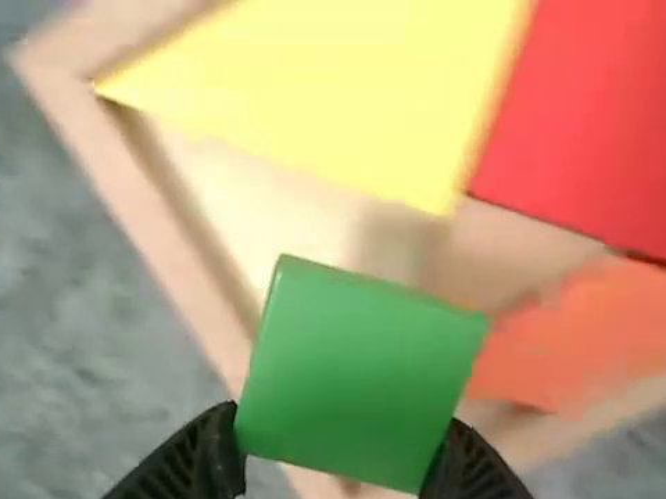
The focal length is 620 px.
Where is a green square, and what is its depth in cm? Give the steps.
Location: (361, 366)
Endpoints: (254, 350), (453, 405)
Apparent size = sqrt((453 - 254)^2 + (405 - 350)^2) = 206 px
True size ≈ 3.9 cm
Distance from the camera = focal length * true size / apparent size = 620 * 3.9 / 206 = 11.7 cm
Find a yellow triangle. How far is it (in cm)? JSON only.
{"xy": [369, 96], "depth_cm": 12.2}
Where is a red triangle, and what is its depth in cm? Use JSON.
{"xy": [613, 146], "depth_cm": 12.2}
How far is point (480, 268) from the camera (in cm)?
13.8
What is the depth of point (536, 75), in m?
0.12
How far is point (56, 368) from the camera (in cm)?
14.8
